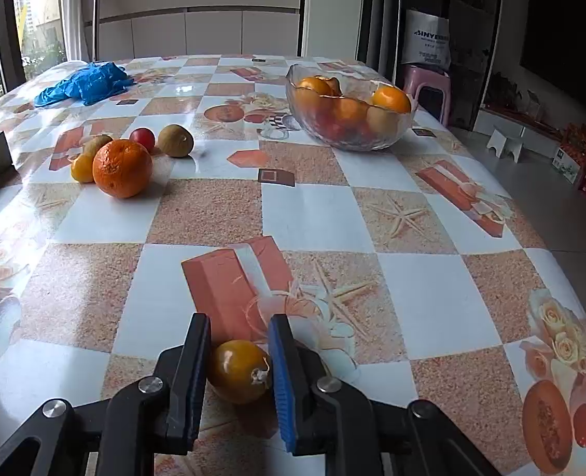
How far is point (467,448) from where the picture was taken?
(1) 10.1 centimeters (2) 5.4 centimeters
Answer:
2
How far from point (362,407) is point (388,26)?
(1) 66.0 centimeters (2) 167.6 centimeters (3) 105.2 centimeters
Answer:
2
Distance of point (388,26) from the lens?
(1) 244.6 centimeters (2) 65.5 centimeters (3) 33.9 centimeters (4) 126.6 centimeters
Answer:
4
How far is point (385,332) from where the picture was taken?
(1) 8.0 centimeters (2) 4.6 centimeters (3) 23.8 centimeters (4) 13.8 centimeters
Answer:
4
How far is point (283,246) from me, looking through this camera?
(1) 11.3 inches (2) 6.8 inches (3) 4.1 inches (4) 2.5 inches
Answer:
2
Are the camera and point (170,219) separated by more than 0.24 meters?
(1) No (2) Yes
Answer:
1
